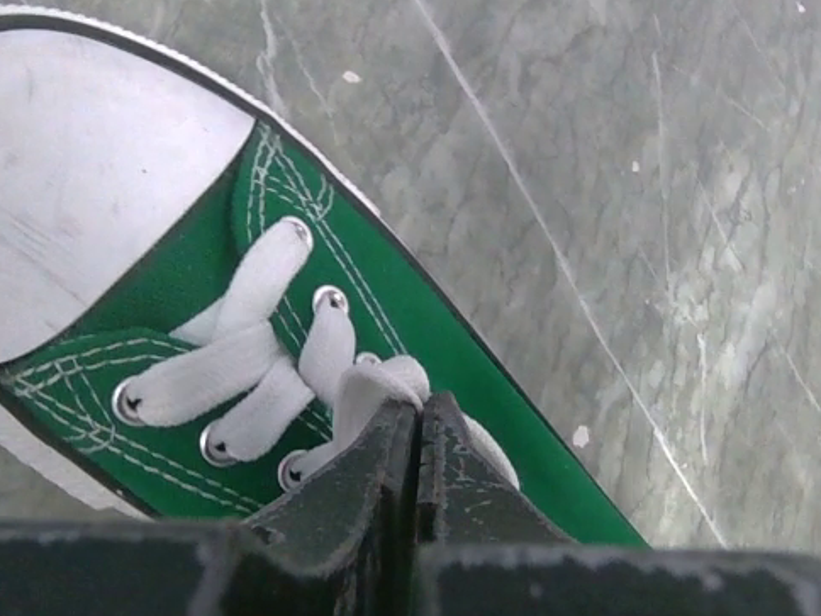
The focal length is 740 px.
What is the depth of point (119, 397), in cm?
13.1
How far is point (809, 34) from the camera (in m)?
0.321
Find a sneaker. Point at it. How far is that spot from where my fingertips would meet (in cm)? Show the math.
Where the fingertips would meet: pixel (424, 403), depth ≈ 14.9 cm
Sneaker: pixel (168, 311), depth ≈ 13.7 cm
Ahead = object depth − fingertip depth = 13.7 − 14.9 = -1.2 cm
Right of the fingertips ≈ -4.8 cm
Down from the fingertips ≈ -1.9 cm
Total distance = √(ahead² + right² + down²) = √((-1.2)² + (-4.8)² + (-1.9)²) = 5.3 cm
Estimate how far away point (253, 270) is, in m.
0.143
